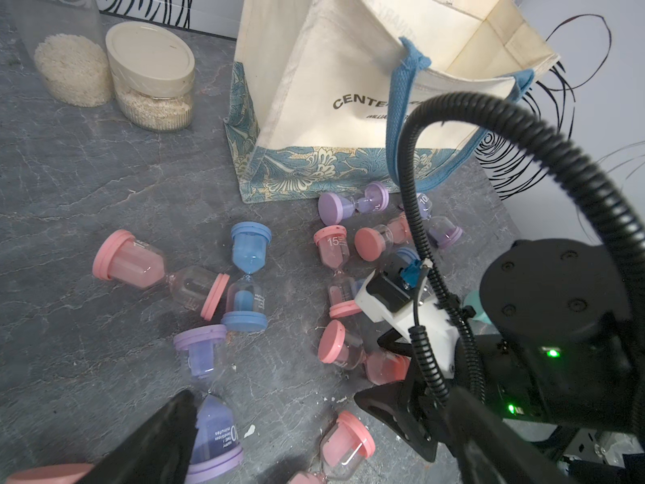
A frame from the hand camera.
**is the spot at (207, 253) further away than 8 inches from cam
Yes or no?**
Yes

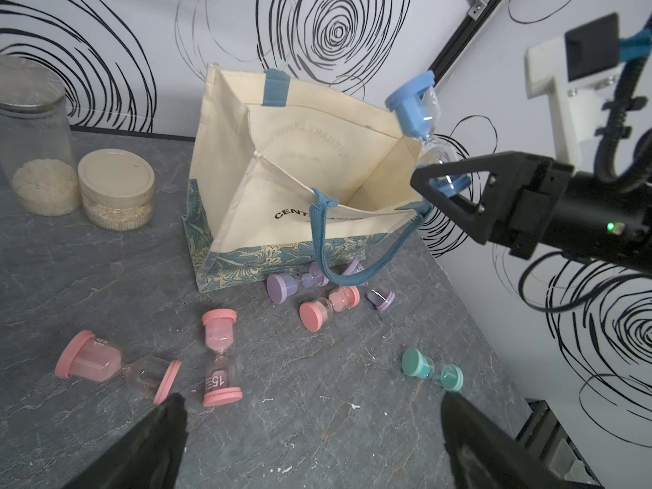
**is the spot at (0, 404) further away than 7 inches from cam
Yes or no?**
Yes

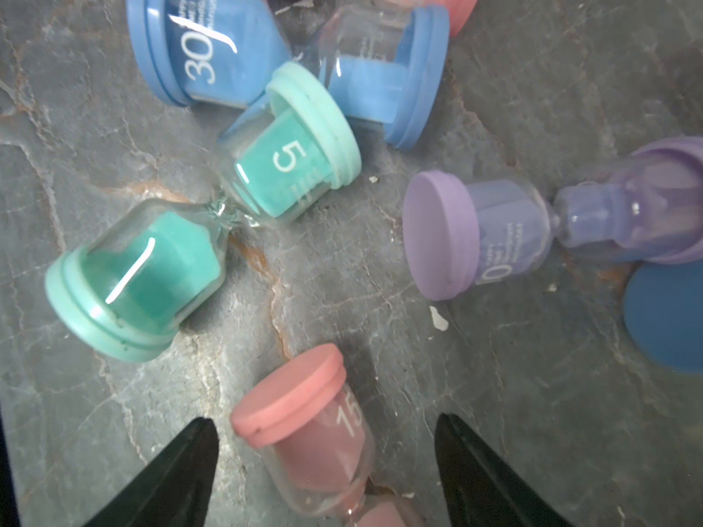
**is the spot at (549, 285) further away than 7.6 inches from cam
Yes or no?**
No

